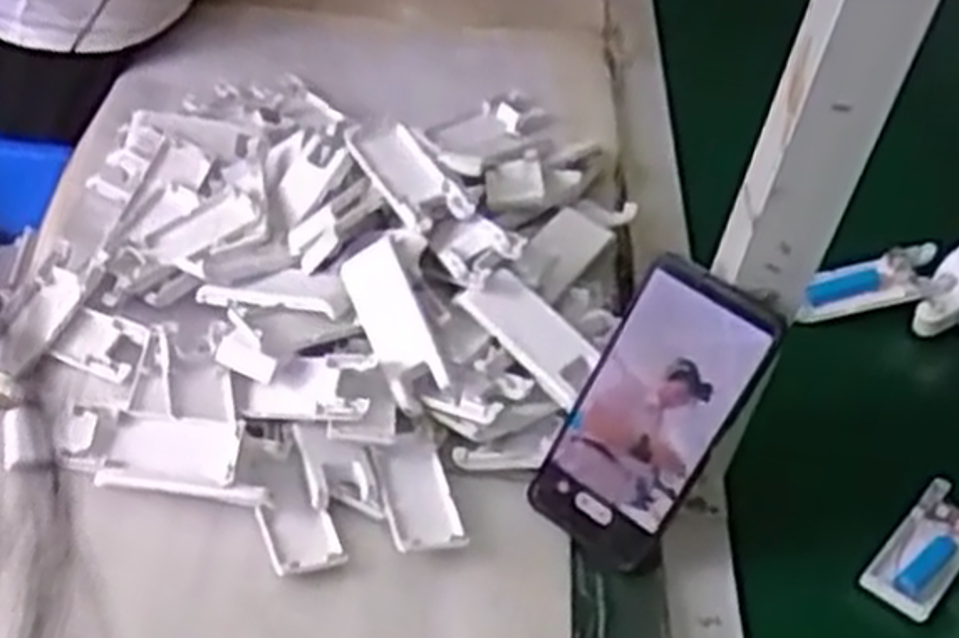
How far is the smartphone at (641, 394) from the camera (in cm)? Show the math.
Edges: (728, 285), (579, 546)
Actual span across the view ≈ 16.2 cm
Apparent span = √((728 − 579)² + (546 − 285)²) = 301 px
Focal length ≈ 1240 px
Distance = focal length × actual span / apparent span = 1240 × 16.2 / 301 = 66.7 cm
